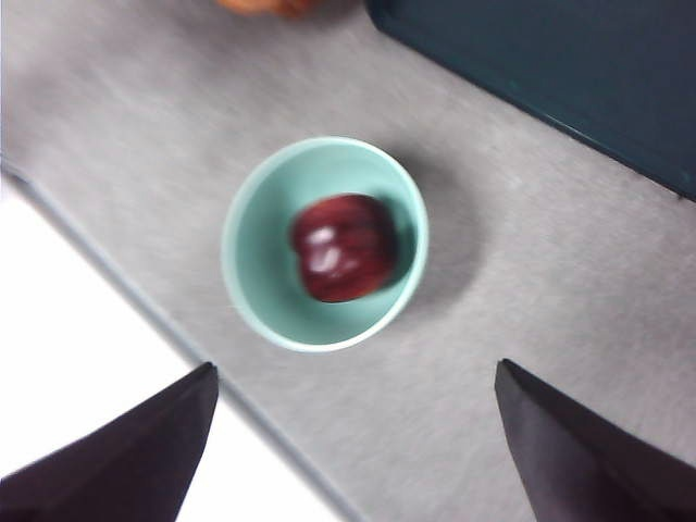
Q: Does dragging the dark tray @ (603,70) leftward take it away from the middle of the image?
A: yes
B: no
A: B
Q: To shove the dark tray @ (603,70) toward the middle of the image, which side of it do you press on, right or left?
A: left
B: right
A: B
